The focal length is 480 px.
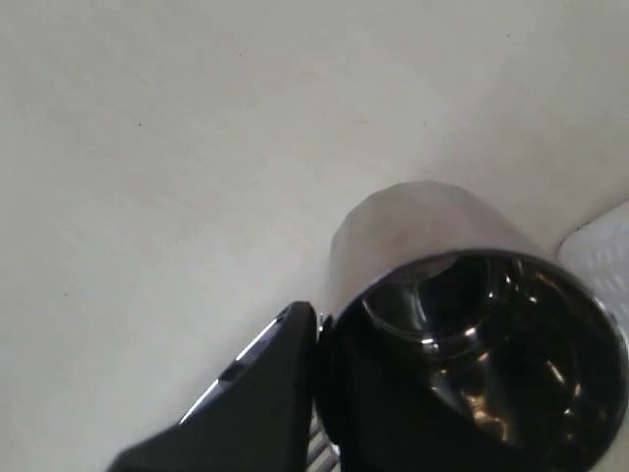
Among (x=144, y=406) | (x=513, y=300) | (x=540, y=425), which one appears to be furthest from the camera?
(x=144, y=406)

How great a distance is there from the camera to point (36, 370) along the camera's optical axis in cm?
21.0

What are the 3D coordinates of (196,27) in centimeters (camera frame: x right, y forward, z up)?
(-5.6, 23.2, 9.0)

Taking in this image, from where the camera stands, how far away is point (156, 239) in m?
0.22

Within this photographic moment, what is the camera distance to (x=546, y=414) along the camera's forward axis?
5.33 inches

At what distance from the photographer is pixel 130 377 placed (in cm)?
20.8

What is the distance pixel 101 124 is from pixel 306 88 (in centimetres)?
9.6

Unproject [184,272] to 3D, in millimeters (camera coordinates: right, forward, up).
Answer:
(-57, 213, -25)

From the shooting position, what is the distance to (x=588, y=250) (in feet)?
0.65

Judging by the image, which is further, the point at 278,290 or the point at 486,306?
the point at 278,290

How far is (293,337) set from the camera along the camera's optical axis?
96 millimetres

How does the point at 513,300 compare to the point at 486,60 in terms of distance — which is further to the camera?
the point at 486,60

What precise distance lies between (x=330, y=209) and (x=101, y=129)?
11.3 cm

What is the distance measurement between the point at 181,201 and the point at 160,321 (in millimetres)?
53

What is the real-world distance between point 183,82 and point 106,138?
44mm

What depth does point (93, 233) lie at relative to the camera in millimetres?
218

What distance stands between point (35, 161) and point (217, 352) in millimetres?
122

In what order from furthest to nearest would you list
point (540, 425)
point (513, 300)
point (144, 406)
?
point (144, 406)
point (513, 300)
point (540, 425)

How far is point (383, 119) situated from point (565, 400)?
0.434 feet

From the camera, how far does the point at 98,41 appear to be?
0.767ft

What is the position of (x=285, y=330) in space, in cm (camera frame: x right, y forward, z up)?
(-0.6, 9.8, -2.3)

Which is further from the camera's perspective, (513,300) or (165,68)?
(165,68)

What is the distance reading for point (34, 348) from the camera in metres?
0.21
